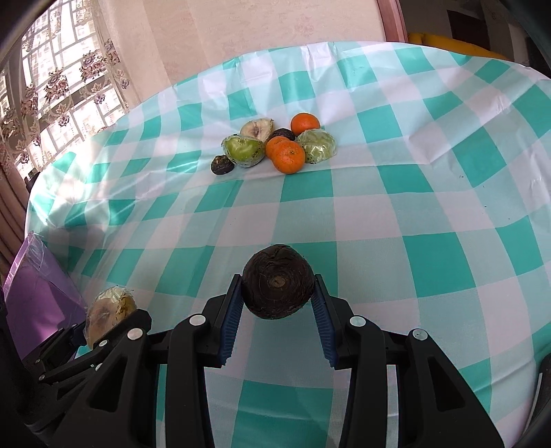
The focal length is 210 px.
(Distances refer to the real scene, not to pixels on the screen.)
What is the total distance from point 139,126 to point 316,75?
41.4cm

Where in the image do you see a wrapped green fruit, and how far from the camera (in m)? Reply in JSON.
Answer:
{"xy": [243, 149], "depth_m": 0.268}

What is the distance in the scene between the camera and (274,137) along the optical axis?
278mm

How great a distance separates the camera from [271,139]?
0.278 m

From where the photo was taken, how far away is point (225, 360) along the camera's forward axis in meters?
0.067

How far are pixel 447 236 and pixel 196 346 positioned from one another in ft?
0.647

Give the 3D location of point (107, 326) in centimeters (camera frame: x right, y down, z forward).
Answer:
(-12.8, 7.4, 10.9)

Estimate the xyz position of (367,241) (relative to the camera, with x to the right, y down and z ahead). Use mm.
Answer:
(74, 10, 164)

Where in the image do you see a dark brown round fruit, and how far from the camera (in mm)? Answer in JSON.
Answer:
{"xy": [278, 282], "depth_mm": 110}

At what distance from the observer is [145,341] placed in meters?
0.061

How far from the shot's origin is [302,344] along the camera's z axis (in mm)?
121

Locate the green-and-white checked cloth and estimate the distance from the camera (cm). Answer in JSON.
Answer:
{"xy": [396, 223], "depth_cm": 16.7}

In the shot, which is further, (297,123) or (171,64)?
(171,64)

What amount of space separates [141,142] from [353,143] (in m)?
0.438

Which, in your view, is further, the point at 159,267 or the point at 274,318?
the point at 159,267

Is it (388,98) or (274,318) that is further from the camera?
(388,98)

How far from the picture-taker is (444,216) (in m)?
0.156

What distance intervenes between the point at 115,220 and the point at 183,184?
163 millimetres

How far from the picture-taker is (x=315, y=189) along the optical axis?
228 millimetres

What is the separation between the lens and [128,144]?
14.84 inches
